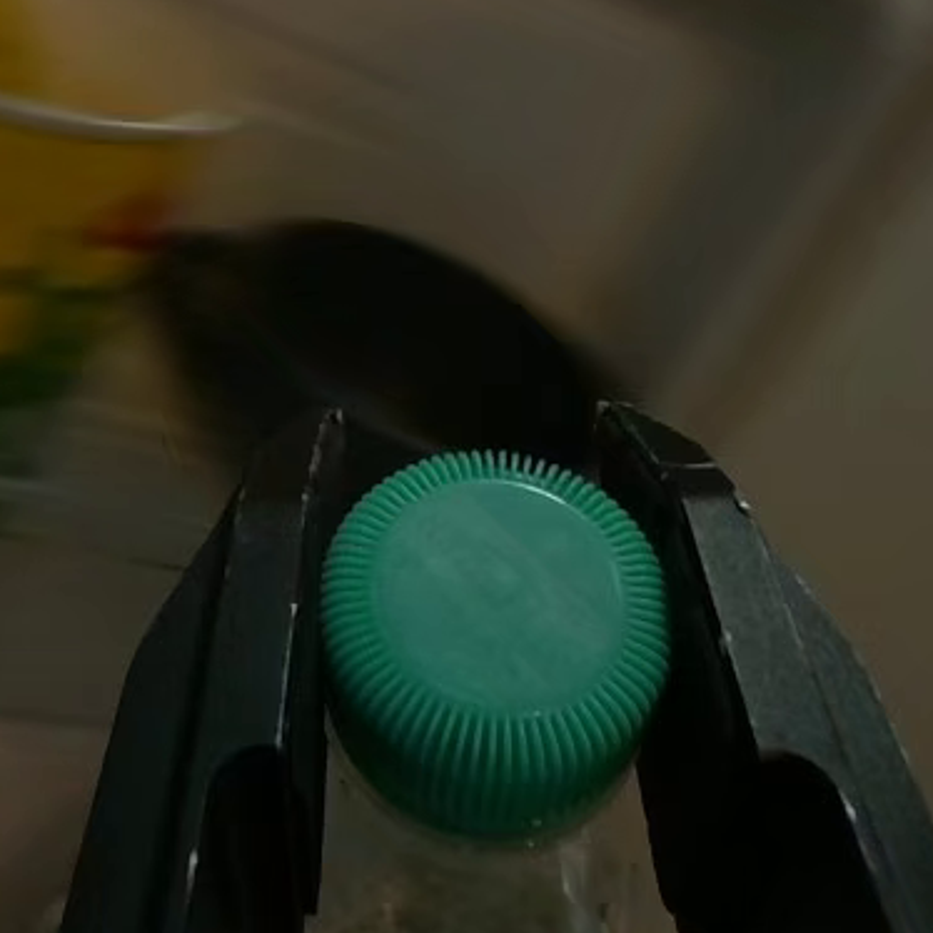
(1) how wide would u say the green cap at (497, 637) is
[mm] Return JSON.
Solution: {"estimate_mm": 27}
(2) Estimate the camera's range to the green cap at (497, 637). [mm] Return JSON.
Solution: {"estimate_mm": 75}
